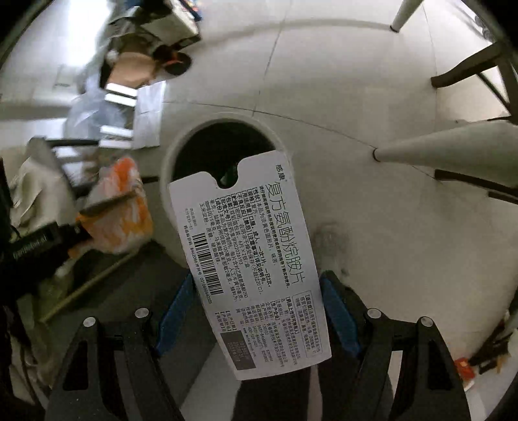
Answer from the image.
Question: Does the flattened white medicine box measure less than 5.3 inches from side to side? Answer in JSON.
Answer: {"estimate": true}

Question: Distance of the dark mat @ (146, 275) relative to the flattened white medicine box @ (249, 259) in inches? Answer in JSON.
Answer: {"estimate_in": 22.5}

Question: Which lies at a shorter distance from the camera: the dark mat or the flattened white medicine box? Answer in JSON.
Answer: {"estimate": "flattened white medicine box"}

